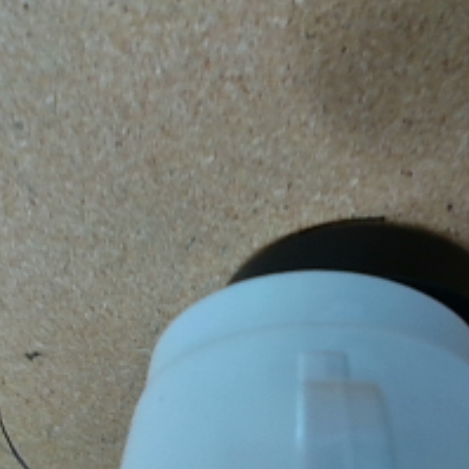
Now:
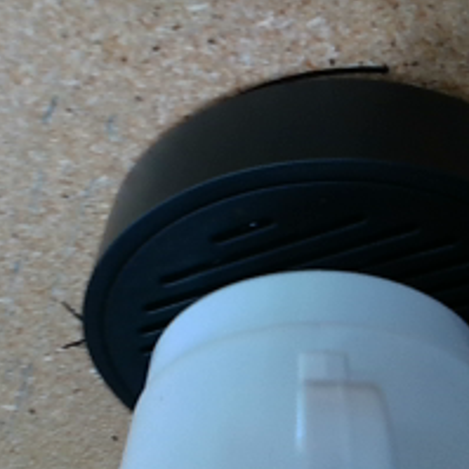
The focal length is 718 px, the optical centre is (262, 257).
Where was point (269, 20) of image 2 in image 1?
[318, 196]
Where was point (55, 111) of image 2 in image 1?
[193, 243]
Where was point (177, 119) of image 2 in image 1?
[264, 245]
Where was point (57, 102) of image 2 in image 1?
[195, 238]
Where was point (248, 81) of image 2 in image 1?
[305, 225]
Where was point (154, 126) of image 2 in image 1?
[250, 249]
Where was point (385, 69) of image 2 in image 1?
[383, 218]
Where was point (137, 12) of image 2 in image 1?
[245, 195]
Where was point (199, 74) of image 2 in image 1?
[278, 222]
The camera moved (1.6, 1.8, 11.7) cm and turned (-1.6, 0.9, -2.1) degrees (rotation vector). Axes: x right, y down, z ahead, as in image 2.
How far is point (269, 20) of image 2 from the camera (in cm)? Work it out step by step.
Match in image 1: (318, 196)
Lens distortion: small
Without the rotation = (318, 196) rotated by (1.6, -0.9, 2.1) degrees = (309, 178)
Shift in y = 178 - 20 = 158 px
Pixels from centre = 178 - 257 = -79 px
Depth = (focal length * move down - pixels from centre * move ahead) / shift = (718 * 1.8 - (-79) * 11.7) / 158 = (1292.4 - (-924.3)) / 158 = 2216.7 / 158 = 14.0 cm
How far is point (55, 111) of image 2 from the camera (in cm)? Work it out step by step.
Match in image 1: (193, 243)
Lens distortion: small
Without the rotation = (193, 243) rotated by (1.6, -0.9, 2.1) degrees = (182, 220)
Shift in x = 182 - 55 = 127 px
Pixels from centre = 182 - 262 = -80 px
Depth = (focal length * move right - pixels from centre * move ahead) / shift = (718 * 1.6 - (-80) * 11.7) / 127 = (1148.8 - (-936)) / 127 = 2084.8 / 127 = 16.4 cm
